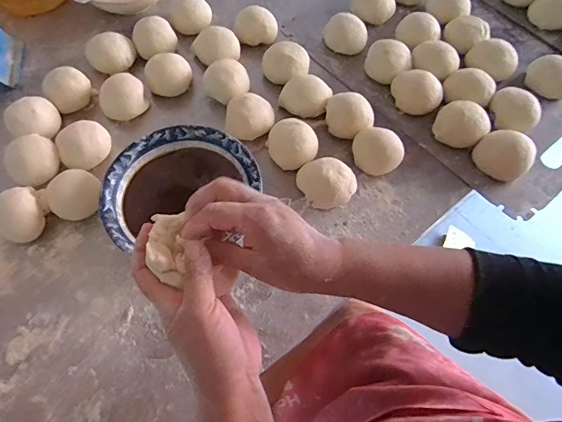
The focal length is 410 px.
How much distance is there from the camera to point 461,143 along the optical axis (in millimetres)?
539

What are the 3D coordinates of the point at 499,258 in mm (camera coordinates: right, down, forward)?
(182, 40, 351)

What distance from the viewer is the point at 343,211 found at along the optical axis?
1.638 feet

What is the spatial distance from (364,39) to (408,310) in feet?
1.406

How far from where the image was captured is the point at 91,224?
1.571 feet

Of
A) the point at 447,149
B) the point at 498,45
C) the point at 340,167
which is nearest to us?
the point at 340,167

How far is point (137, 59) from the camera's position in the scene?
59.8cm

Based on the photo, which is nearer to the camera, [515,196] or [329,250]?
[329,250]

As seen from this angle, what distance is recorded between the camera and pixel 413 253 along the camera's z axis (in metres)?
0.348

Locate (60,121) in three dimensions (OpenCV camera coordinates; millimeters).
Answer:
(-299, -122, 533)

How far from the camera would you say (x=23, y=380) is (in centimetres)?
39.2

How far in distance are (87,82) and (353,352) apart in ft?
1.846

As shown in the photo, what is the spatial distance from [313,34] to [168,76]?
24.0cm

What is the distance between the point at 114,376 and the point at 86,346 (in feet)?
0.147

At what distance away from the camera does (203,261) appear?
1.008 feet

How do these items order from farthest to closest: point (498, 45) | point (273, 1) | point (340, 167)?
point (273, 1), point (498, 45), point (340, 167)

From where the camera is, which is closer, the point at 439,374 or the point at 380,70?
the point at 439,374

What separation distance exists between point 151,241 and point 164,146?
0.201 m

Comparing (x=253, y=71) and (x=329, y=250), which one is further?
(x=253, y=71)

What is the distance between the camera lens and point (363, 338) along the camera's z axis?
650 millimetres

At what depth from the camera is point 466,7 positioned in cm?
65.7

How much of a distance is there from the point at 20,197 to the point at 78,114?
0.525 feet

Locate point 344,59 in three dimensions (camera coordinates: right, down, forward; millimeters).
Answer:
(95, -229, 617)
